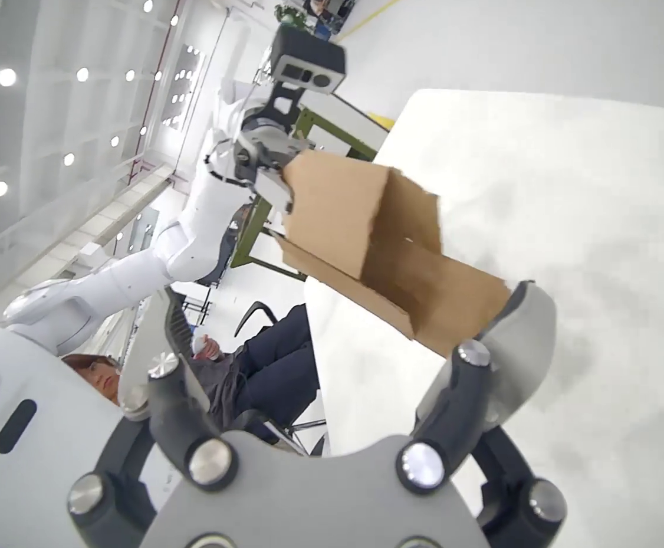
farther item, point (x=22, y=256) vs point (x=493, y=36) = point (x=22, y=256)
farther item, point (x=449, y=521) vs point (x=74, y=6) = point (x=74, y=6)
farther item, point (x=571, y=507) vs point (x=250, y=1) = point (x=250, y=1)
